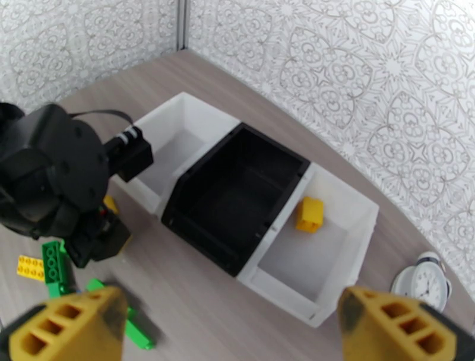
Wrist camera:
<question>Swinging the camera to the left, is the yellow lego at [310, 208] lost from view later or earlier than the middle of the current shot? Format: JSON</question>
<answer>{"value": "earlier"}</answer>
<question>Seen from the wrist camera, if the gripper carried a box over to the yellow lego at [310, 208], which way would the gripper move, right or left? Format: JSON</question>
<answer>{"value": "right"}</answer>
